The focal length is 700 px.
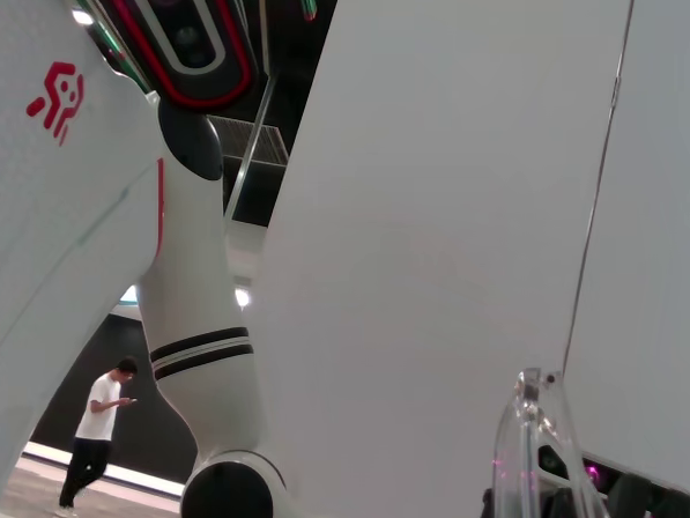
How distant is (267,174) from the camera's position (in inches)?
160.23

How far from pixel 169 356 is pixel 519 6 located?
70.5 cm

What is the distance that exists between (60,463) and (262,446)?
14.585 ft

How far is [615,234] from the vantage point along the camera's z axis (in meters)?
0.814

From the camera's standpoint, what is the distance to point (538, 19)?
91.9 cm

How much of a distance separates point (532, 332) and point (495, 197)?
0.553 ft

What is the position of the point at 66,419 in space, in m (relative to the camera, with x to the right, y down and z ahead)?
(-1.751, 1.007, 4.449)

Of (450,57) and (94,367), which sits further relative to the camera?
(94,367)

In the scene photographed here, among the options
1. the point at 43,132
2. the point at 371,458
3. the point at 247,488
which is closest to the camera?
the point at 43,132

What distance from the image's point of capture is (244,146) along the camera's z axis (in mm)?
3935

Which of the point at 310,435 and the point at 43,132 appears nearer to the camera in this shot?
the point at 43,132

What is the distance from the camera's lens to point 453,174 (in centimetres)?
85.3

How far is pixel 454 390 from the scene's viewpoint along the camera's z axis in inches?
30.24

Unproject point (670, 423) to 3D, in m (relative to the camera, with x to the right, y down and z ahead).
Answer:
(0.343, 0.173, 0.742)

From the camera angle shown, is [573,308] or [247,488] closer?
[247,488]

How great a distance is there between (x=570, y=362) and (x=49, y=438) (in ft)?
14.208

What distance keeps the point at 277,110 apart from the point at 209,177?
345.7 centimetres

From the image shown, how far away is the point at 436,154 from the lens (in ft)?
2.832

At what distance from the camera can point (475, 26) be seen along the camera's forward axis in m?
0.921

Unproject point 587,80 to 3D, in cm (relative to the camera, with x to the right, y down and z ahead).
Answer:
(30.4, -22.4, 88.3)

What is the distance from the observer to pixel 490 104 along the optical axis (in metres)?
0.881

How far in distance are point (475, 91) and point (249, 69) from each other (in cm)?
62.1

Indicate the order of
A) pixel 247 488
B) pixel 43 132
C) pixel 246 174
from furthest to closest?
pixel 246 174 → pixel 247 488 → pixel 43 132
